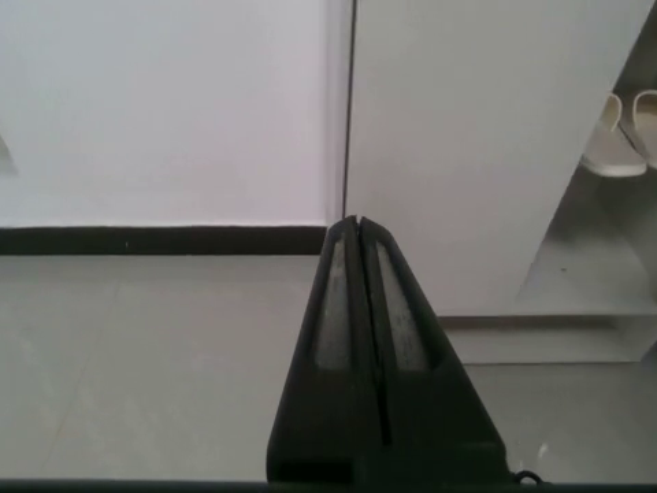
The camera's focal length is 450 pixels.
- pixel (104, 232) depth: 0.89m
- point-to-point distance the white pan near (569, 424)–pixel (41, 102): no white pan visible
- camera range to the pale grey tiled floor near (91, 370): 0.77m
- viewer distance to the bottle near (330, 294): no bottle in view
